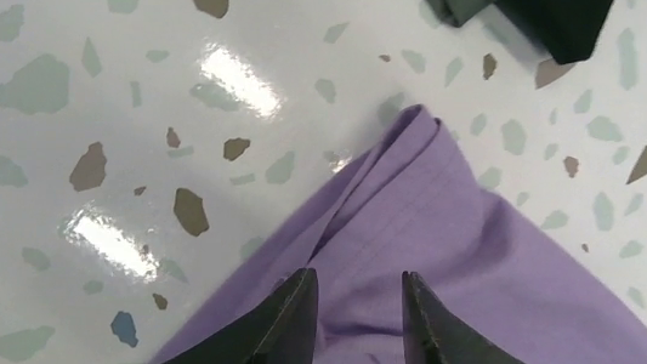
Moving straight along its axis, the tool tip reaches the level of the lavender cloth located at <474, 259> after 0.05 metres.
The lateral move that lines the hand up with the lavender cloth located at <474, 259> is 0.05 metres to the right.
